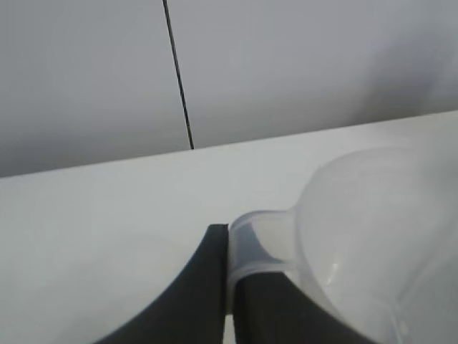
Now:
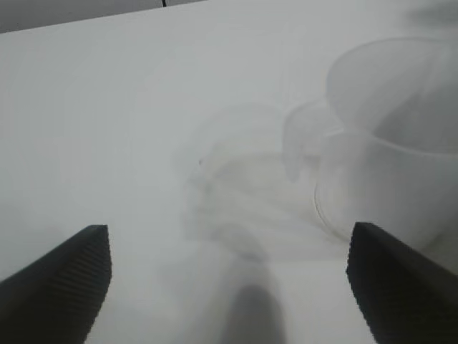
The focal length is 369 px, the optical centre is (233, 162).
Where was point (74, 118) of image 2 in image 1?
[98, 280]
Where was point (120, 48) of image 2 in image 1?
[147, 199]
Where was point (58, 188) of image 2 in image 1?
out of view
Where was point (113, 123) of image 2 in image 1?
[136, 288]
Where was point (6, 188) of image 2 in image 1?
out of view
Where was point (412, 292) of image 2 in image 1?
on the gripper
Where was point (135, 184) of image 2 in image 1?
out of view
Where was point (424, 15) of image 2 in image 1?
[435, 176]
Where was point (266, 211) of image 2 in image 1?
out of view
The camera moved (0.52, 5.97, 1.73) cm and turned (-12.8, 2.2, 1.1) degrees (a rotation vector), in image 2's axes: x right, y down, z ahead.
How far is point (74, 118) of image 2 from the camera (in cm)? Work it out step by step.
Same point in image 1: (98, 280)
Lens distortion: small
With the camera's turn undone = (98, 280) rotated by (12.8, -2.2, -1.1) degrees = (90, 197)
Shift in y = 197 - 118 = 79 px
Pixels from centre = 197 - 162 = 35 px
Depth = (focal length × move down - pixels from centre × move ahead) / shift = (369 × 5.97 - 35 × 1.73) / 79 = (2202.93 - 60.55) / 79 = 2142.38 / 79 = 27.1 cm
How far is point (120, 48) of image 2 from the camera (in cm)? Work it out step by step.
Same point in image 1: (147, 199)
Lens distortion: small
With the camera's turn undone = (147, 199) rotated by (12.8, -2.2, -1.1) degrees = (132, 118)
Shift in y = 118 - 48 = 70 px
Pixels from centre = 118 - 162 = -44 px
Depth = (focal length × move down - pixels from centre × move ahead) / shift = (369 × 5.97 - (-44) × 1.73) / 70 = (2202.93 - (-76.12)) / 70 = 2279.05 / 70 = 32.6 cm
